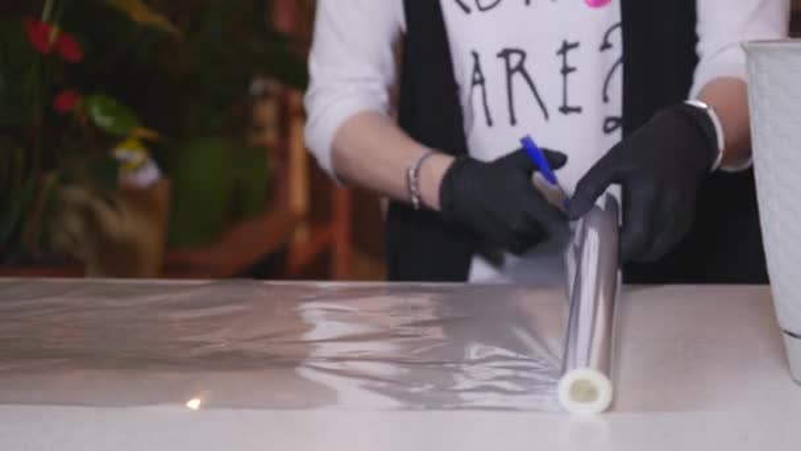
the white plastic roll core at (585, 392) depth estimate: 1.65 m
distance the white plastic roll core at (585, 392) to the black latex glove at (654, 180): 0.51 m
grip width for the white plastic roll core at (585, 392): 0.05 m
camera depth of the black latex glove at (654, 180): 2.09 m
